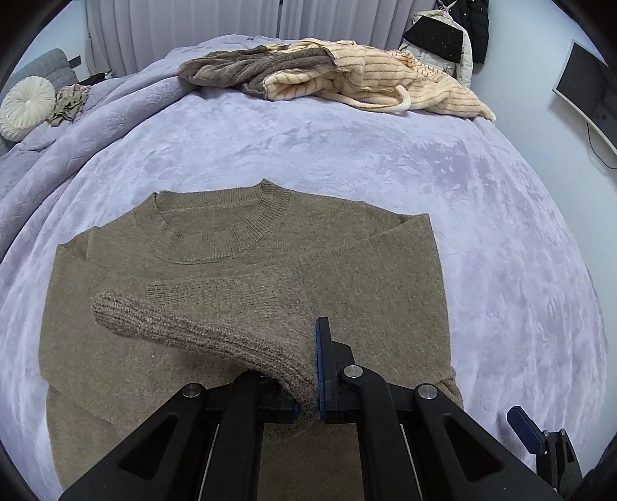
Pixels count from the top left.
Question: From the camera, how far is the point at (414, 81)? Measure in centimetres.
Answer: 38.7 cm

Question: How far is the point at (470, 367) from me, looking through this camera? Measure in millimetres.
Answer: 168 mm

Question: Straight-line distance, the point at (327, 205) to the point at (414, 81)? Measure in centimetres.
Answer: 44.6 cm

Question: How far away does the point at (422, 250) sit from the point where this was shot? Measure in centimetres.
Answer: 20.0 cm

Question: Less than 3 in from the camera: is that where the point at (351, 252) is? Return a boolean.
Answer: False

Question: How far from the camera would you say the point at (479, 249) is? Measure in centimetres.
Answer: 23.9 cm

